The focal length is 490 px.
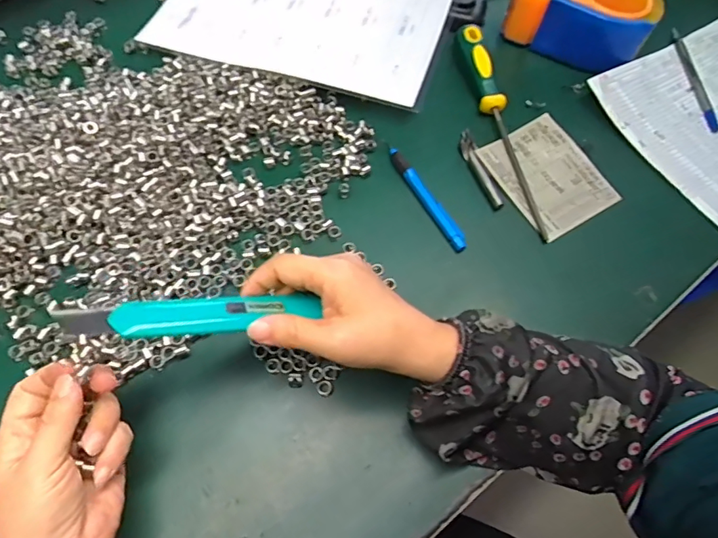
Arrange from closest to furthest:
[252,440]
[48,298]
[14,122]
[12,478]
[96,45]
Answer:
[12,478]
[252,440]
[48,298]
[14,122]
[96,45]

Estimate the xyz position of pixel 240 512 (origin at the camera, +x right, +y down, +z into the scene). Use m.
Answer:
(-0.080, 0.164, 0.331)

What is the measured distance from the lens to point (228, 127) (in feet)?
1.52

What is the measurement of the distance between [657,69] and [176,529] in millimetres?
627

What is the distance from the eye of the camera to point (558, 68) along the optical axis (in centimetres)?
52.3

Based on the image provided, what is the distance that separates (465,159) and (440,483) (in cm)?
28.7

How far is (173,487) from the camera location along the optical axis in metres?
0.34

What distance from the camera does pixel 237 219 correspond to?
423 mm

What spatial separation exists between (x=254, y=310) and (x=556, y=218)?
28.6 cm

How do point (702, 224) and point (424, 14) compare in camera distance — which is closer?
point (702, 224)

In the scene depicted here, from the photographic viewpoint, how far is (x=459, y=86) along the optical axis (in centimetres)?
51.2

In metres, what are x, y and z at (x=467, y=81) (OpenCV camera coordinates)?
(0.112, -0.193, 0.508)

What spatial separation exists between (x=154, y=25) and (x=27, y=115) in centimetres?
16.0

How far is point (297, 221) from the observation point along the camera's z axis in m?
0.43

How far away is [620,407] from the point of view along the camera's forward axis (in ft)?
0.99

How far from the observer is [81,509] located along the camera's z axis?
0.27 m

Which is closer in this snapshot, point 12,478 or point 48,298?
point 12,478

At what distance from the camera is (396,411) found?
0.36m

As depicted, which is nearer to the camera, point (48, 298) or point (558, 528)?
point (48, 298)

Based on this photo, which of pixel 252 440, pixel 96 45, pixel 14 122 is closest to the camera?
pixel 252 440

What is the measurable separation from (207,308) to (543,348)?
213mm

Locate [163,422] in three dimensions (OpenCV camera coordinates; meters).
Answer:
(-0.140, 0.110, 0.352)

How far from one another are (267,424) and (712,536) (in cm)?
27.0
